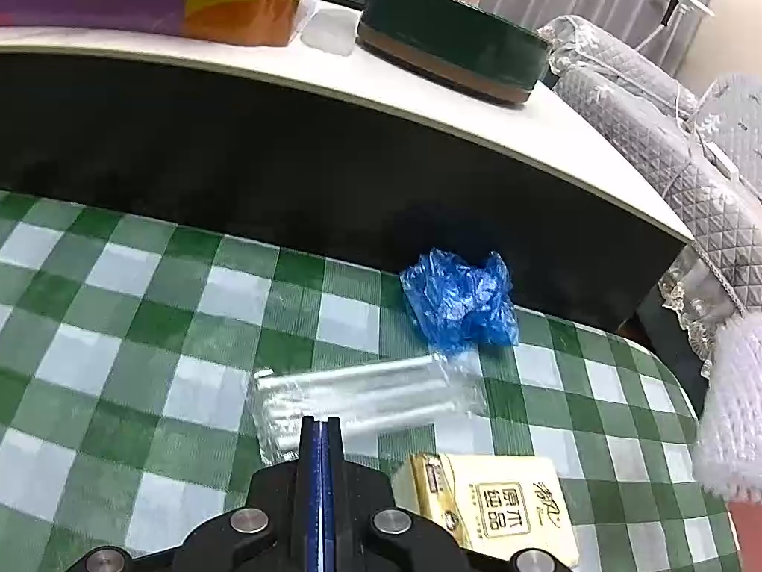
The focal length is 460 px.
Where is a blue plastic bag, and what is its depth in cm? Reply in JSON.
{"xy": [460, 305], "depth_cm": 23.3}
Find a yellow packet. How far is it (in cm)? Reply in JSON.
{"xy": [498, 504], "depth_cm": 15.3}
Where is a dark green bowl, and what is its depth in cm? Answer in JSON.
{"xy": [423, 28], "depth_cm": 24.5}
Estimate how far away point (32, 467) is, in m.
0.142
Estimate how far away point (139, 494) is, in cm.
15.0
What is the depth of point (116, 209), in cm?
25.0
